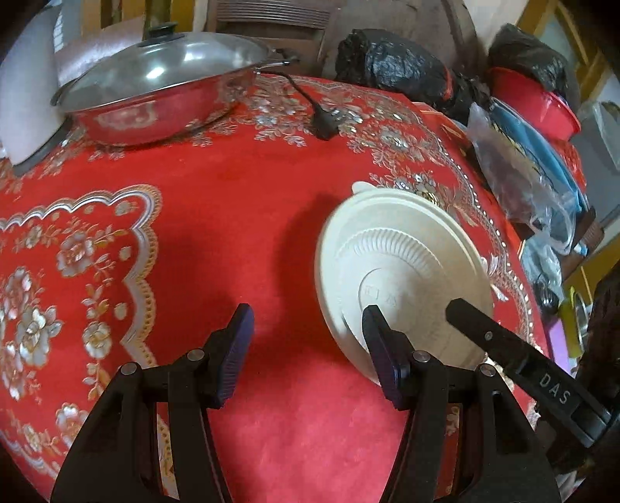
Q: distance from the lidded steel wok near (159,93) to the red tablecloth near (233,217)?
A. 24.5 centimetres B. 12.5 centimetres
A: B
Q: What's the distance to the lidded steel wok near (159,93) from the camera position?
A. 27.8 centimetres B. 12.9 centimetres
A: B
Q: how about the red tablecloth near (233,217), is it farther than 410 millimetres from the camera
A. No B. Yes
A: A
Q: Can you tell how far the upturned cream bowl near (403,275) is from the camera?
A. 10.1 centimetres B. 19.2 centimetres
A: B
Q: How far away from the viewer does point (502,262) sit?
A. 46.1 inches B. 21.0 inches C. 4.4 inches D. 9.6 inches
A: D
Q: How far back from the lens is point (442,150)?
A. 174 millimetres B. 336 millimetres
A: B
